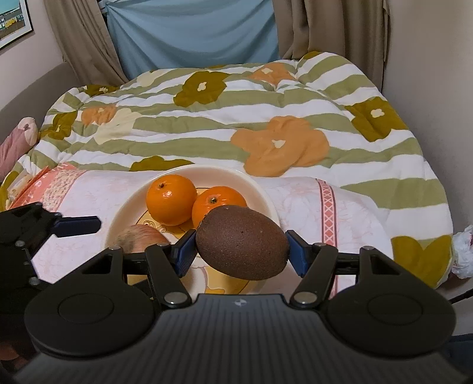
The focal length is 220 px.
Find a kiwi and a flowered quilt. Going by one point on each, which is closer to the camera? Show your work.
Kiwi: at (242, 242), depth ≈ 11.5 cm
Flowered quilt: at (225, 118), depth ≈ 72.3 cm
Compare the depths: 11.5 < 72.3
Answer: kiwi
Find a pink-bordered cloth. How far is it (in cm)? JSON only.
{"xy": [299, 201], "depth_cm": 25.6}
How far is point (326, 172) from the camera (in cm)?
52.2
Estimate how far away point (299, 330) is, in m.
0.044
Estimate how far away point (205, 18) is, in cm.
107.2
